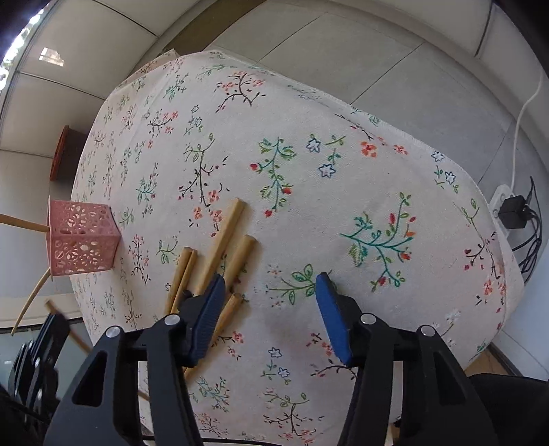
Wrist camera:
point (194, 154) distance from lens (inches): 6.6
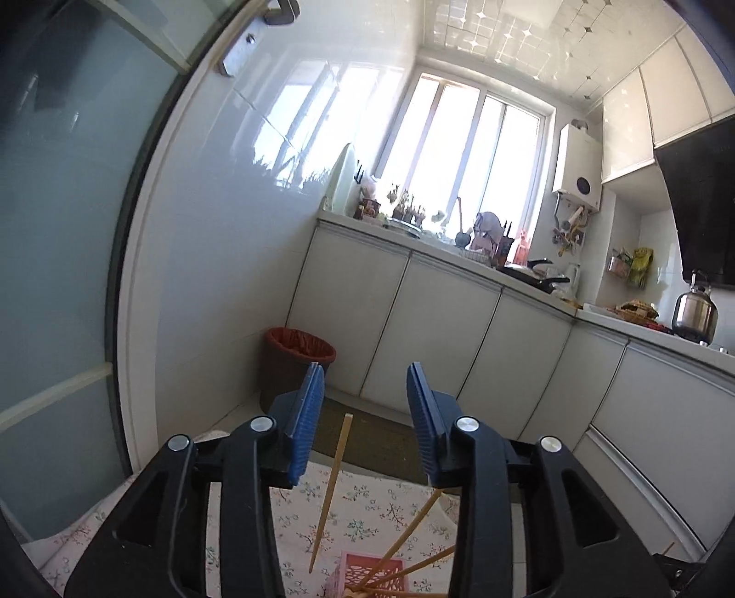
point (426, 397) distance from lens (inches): 3.7
